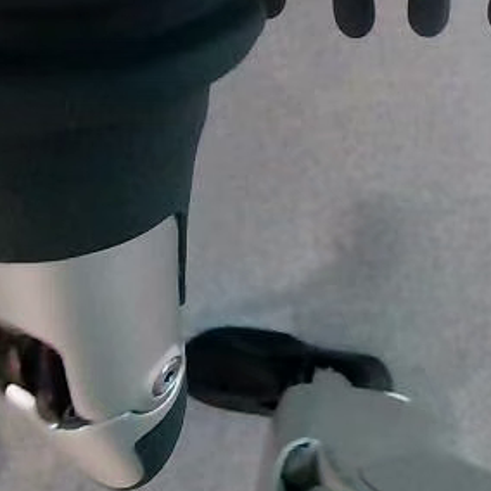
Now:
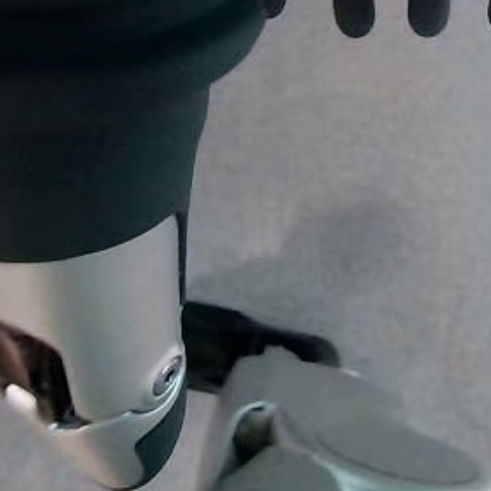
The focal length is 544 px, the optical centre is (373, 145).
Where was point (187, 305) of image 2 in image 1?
[232, 327]
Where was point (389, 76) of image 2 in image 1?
[406, 81]
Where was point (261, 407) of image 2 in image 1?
[306, 443]
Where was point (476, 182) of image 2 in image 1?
out of view
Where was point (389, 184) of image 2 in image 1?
[420, 188]
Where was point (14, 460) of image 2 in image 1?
out of view
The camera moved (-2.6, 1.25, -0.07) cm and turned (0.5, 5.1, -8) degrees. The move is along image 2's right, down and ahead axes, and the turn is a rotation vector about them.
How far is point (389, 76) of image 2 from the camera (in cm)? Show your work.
Same point in image 1: (406, 81)
Lens distortion: small
With the camera's turn undone = (406, 81) rotated by (-0.5, -5.1, 8) degrees = (366, 88)
Parallax in x = 366 - 389 = -23 px
Pixels from centre = 366 - 373 = -7 px
Depth = (focal length * move right - pixels from centre * move ahead) / parallax = (544 * (-2.6) - (-7) * (-0.07)) / (-23) = (-1414.4 - 0.49) / (-23) = -1414.89 / (-23) = 61.5 cm
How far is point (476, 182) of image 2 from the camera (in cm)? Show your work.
Same point in image 1: out of view, so can't triangulate
Estimated depth ~ 60.0 cm
